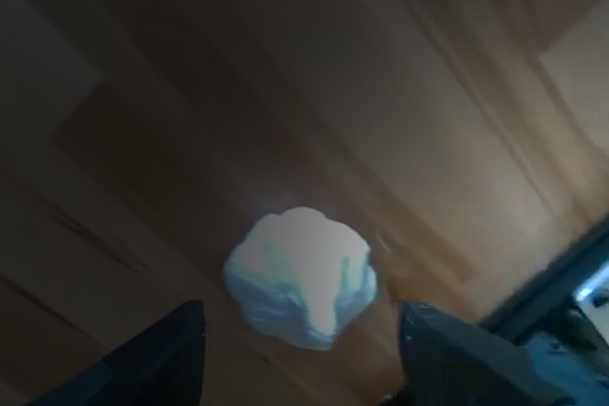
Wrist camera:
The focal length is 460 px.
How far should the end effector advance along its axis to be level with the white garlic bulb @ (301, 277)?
51 mm.
